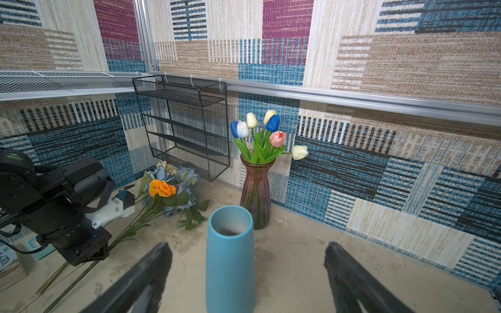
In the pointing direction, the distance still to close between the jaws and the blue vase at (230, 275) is 10.5 centimetres.
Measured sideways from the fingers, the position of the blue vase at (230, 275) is 2.5 centimetres to the left.
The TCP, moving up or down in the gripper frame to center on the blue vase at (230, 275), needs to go 19.6 centimetres down.
